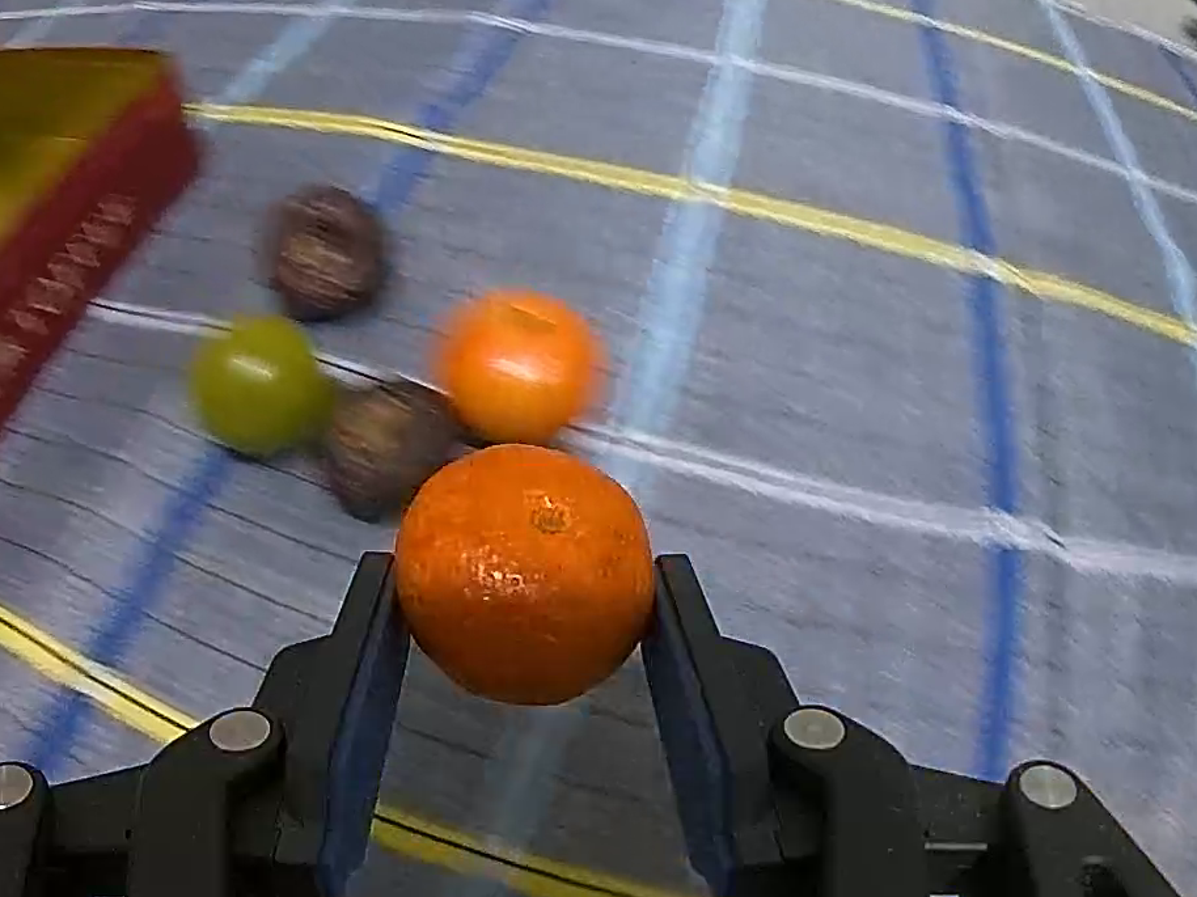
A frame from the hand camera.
> A helper must lay a rope straight from the camera to one object. Which requires the longest rope, the mandarin at pixel (524,572) or the green fruit at pixel (256,386)? Format: JSON
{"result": "the green fruit"}
> If a grayscale depth render shows close things white and distant things black, which would be blacker, the green fruit at pixel (256,386) or the mandarin at pixel (524,572)? Format: JSON
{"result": "the green fruit"}
> If this photo were printed on thin paper and held up to a light, would the mandarin at pixel (524,572) look to the left or right of the green fruit at pixel (256,386) when seen from the back? Format: JSON
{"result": "left"}
